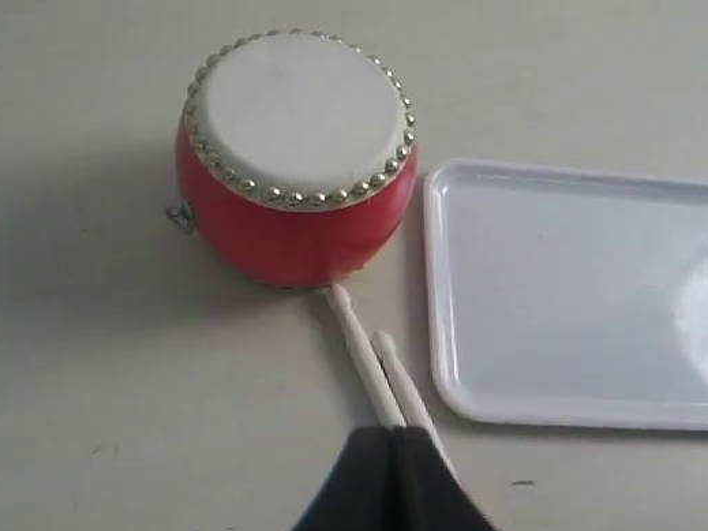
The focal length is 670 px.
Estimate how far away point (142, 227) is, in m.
0.425
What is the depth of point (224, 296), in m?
0.412
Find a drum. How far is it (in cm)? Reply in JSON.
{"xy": [298, 153], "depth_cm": 34.0}
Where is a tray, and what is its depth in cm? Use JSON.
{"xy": [600, 300], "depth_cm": 45.5}
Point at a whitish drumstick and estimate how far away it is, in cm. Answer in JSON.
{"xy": [355, 337], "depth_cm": 41.1}
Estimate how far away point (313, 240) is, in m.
0.357
